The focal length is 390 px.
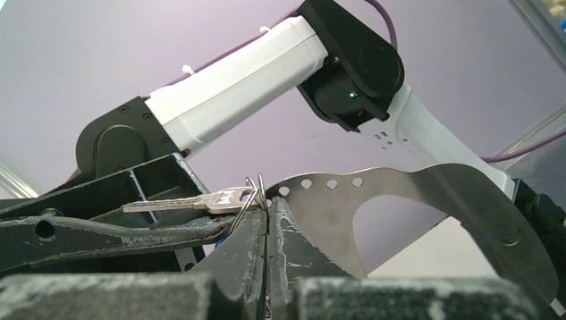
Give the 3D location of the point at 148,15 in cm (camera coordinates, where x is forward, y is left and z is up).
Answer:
(74.8, 26.5, 28.5)

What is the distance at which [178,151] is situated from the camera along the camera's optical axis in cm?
28.5

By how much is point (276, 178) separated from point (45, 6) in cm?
59.2

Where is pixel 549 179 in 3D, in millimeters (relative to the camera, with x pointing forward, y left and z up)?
(636, -437, -31)

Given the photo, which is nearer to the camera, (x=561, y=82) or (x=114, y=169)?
(x=114, y=169)

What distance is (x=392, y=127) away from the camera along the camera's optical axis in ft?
1.33

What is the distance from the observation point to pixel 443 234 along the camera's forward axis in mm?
745

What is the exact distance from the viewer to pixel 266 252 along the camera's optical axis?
0.10 m

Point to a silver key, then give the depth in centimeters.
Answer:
(188, 204), 14.8 centimeters

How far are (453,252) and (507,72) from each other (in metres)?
0.35

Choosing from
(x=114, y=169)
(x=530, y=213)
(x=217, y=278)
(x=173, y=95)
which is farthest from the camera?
(x=530, y=213)

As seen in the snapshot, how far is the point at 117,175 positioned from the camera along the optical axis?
177 millimetres

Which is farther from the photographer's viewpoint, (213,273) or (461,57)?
(461,57)

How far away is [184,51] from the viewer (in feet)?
2.51

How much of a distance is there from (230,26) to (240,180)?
0.33m

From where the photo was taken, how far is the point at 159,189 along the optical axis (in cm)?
18.3

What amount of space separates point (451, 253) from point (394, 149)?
1.177 feet

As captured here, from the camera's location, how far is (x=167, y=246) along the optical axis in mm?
133
